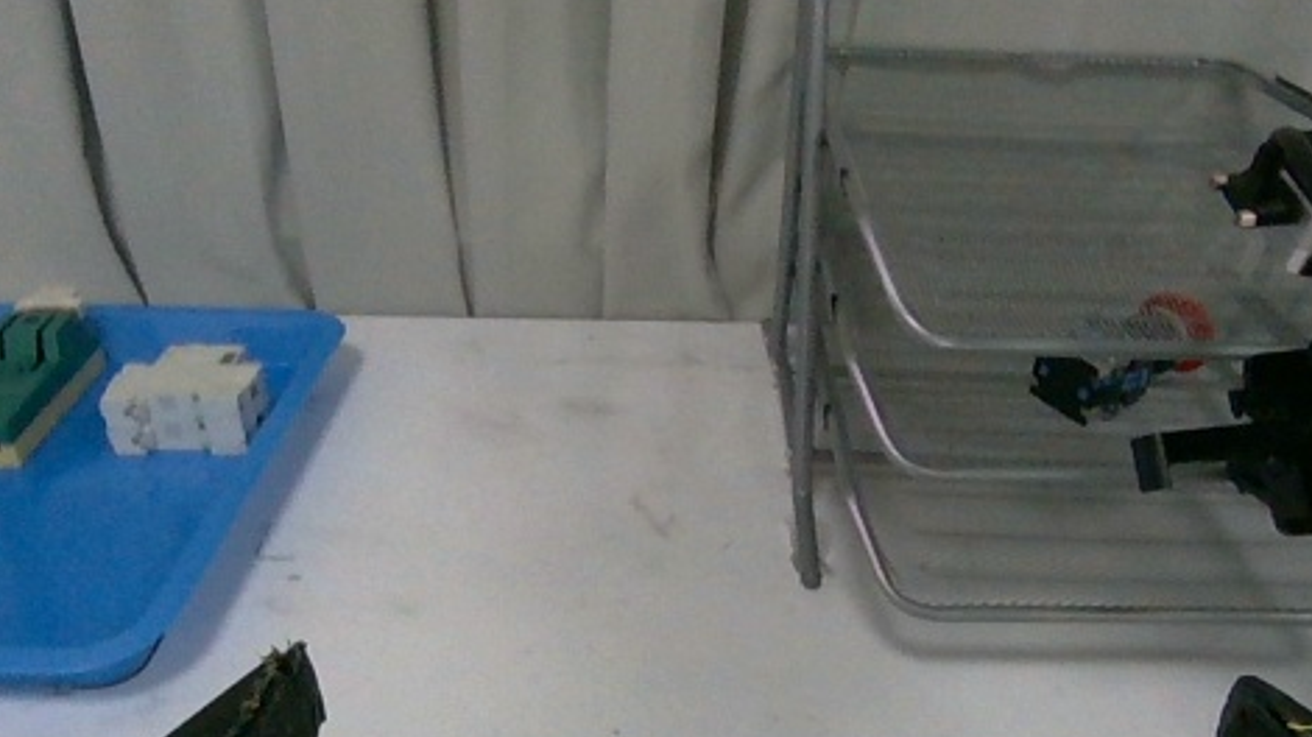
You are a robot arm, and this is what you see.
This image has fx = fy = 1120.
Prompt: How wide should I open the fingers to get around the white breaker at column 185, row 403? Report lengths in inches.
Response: Approx. 3.4 inches.

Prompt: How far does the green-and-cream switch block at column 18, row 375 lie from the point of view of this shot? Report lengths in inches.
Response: Approx. 24.7 inches.

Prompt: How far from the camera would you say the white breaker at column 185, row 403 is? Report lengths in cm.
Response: Approx. 60.0 centimetres.

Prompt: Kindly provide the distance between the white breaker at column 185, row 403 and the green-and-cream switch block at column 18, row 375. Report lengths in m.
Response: Approx. 0.113 metres.

